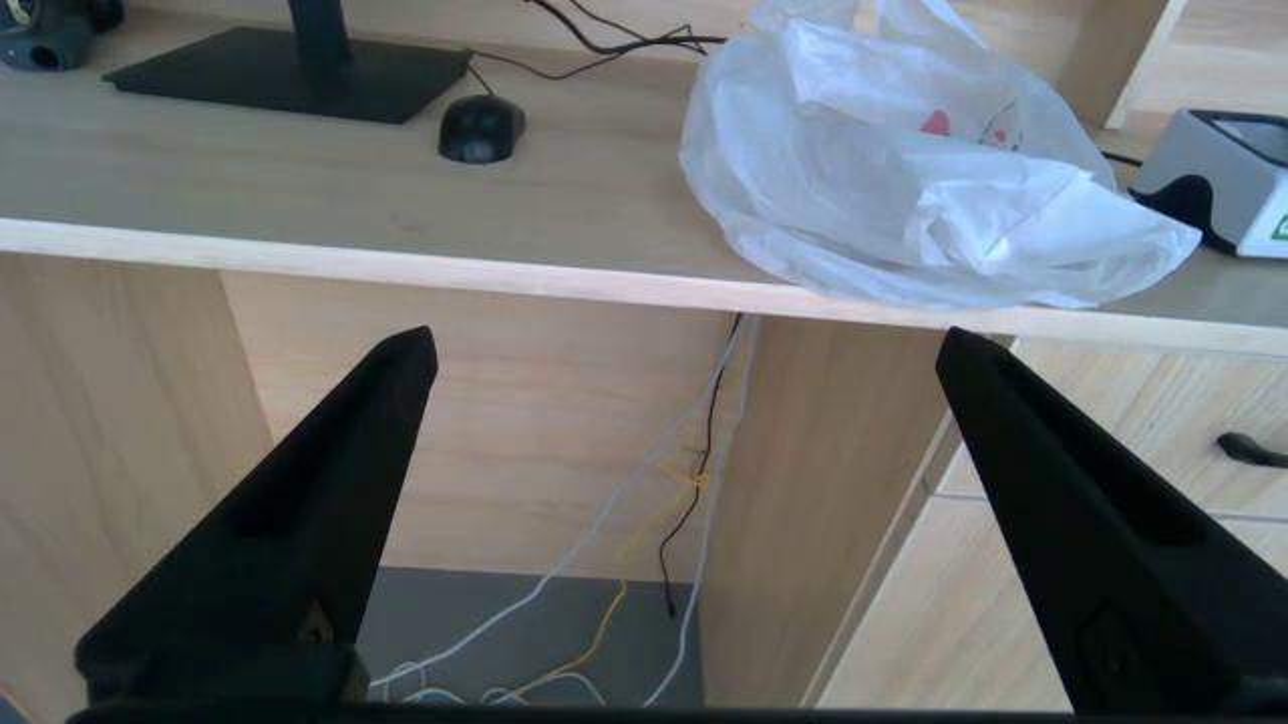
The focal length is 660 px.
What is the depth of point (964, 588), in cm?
49.4
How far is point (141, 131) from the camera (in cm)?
42.3
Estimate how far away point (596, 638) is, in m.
1.121
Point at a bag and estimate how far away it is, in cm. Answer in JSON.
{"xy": [896, 167], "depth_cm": 24.9}
